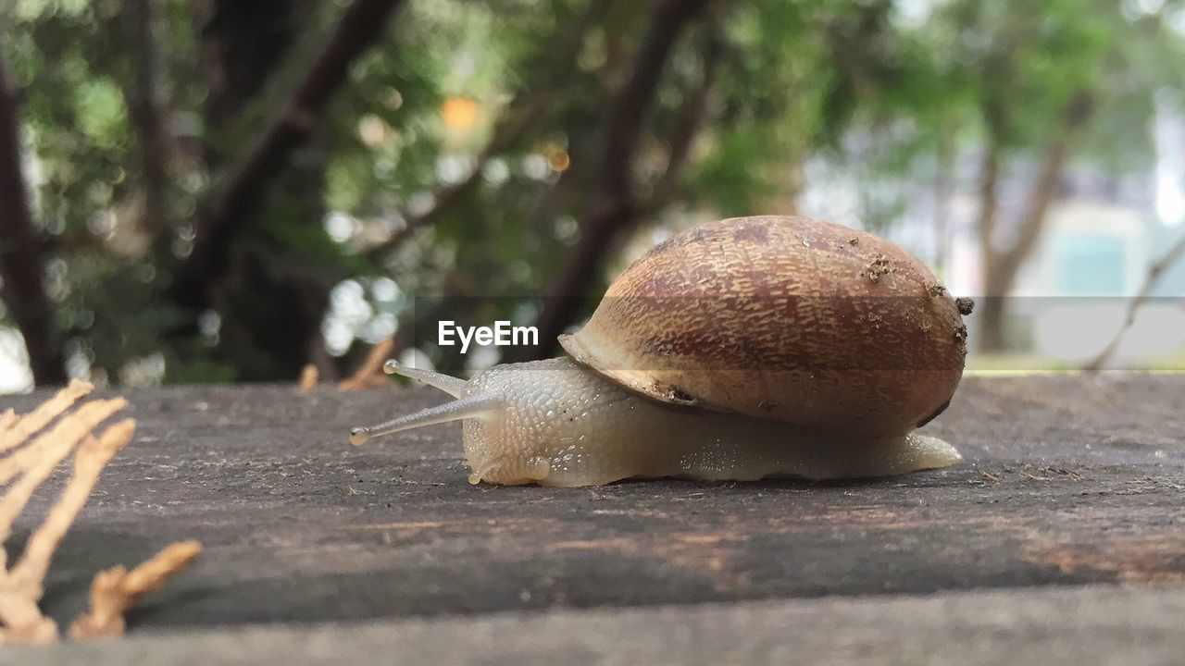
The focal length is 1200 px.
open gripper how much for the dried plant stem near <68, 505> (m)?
0.002 meters
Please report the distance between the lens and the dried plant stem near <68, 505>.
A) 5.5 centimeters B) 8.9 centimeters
B
